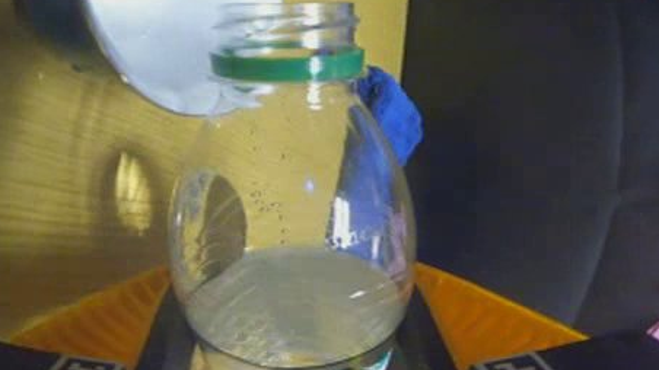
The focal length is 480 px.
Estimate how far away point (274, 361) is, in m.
0.103
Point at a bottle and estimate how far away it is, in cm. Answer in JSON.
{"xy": [293, 206], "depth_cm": 9.9}
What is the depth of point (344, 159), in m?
0.101
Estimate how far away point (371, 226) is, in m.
0.103
